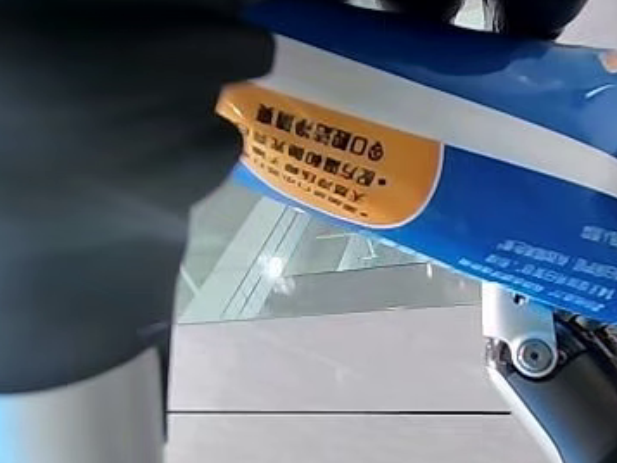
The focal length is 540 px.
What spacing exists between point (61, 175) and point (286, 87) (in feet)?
0.18

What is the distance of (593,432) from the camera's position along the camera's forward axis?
0.12 metres

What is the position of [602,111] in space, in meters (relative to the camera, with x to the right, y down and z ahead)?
(0.060, -0.025, 0.106)

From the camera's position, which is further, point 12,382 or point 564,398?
point 564,398

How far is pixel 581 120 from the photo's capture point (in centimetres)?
10.5

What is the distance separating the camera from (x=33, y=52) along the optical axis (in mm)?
56

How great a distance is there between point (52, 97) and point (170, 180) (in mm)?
15

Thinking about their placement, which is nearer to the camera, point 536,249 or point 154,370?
point 154,370

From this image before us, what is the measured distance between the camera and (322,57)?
107 millimetres

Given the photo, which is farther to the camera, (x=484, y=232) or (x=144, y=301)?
(x=484, y=232)

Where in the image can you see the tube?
(536, 199)

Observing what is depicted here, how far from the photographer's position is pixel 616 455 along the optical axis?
11.4 cm

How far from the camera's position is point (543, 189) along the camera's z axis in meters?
0.10

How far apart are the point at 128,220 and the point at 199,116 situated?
0.01 metres

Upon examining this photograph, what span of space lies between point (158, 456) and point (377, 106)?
7.1 cm

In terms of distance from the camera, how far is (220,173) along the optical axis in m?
0.07

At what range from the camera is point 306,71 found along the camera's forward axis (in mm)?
107

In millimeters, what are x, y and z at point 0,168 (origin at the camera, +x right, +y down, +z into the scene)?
(-31, -6, 59)
